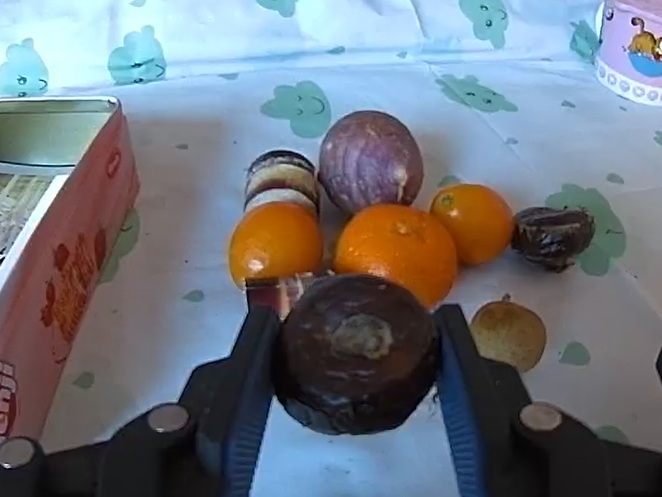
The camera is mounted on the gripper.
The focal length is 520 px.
- If a tape measure were stretched from the dark wrinkled fruit seen at 554,237 to the large purple fruit seen at 371,160, which way would it unroll in the image, left or right?
a: right
b: left
- b: left
- Ranked by vertical place in the image, with rank 1 nearest the top edge, which of the dark purple-brown fruit seen at 358,364 or the dark wrinkled fruit seen at 554,237 has the higher-numbered rank?
a: the dark wrinkled fruit
b: the dark purple-brown fruit
- b: the dark purple-brown fruit
- If I put my fingers on the right side of the large purple fruit seen at 371,160, from the camera's view, are they between the large purple fruit seen at 371,160 and the dark wrinkled fruit seen at 554,237?
a: yes
b: no
- a: yes
- Which half of the photo could you skip when looking for the part of the pink cartoon tub seen at 646,41, right or left?
a: left
b: right
- a: left
